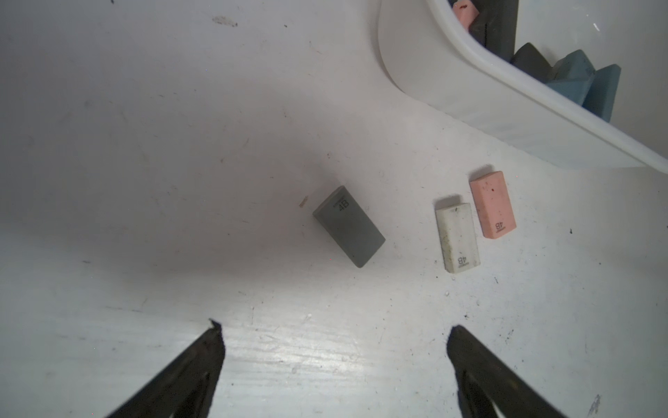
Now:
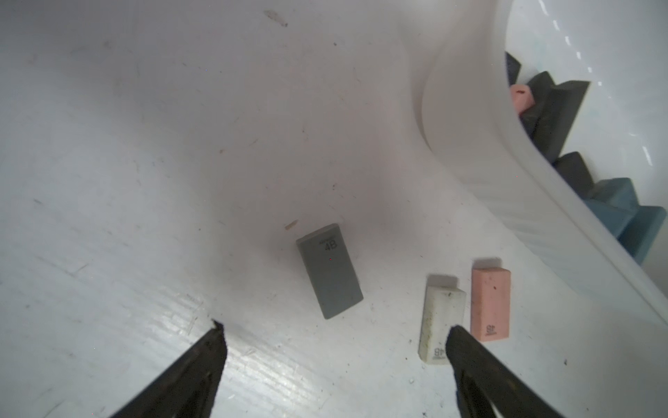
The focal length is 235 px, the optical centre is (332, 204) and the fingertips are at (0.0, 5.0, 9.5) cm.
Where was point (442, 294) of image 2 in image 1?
[450, 212]
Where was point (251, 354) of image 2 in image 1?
[309, 320]
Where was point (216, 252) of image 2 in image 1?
[250, 248]
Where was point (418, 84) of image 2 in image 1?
[372, 34]
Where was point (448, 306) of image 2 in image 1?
[458, 219]
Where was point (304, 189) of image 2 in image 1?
[304, 167]
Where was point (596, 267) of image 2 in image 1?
[569, 135]
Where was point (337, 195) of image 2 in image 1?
[334, 162]
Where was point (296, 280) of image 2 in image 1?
[324, 245]
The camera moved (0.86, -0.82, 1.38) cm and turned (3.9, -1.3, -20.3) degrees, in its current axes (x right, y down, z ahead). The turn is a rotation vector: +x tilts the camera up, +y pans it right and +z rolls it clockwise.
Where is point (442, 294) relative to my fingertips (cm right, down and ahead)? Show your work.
Match in image 1: (450, 212)
Lens distortion: small, but non-square pixels can throw off triangulation
Estimated depth ≈ 14.9 cm
Right of the camera ≈ 7.0 cm
Down from the camera ≈ 5.4 cm
Offset = (right, down, depth) - fingertips = (7.0, 5.4, 14.9) - (0.0, 5.0, 9.5) = (7.0, 0.4, 5.4) cm
Would the fingertips close on that exact spot? no
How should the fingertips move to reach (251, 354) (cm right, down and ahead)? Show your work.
Match in image 1: (309, 320)
Lens distortion: small
With the camera's turn undone = (309, 320) rotated by (-3.9, 1.3, 20.3) degrees = (271, 325)
Parallax in y = 325 - 354 = -29 px
Pixels from centre = 325 - 204 = 121 px
Depth = (focal length × move down - pixels from centre × move ahead) / parallax = (235 × (-0.82) - 121 × 1.38) / (-29) = (-192.7 - 166.98) / (-29) = -359.68 / (-29) = 12.4 cm
Right of the camera ≈ -4.3 cm
Down from the camera ≈ 7.5 cm
Offset = (right, down, depth) - fingertips = (-4.3, 7.5, 12.4) - (0.0, 5.0, 9.5) = (-4.3, 2.5, 2.9) cm
Would the fingertips close on that exact spot? no
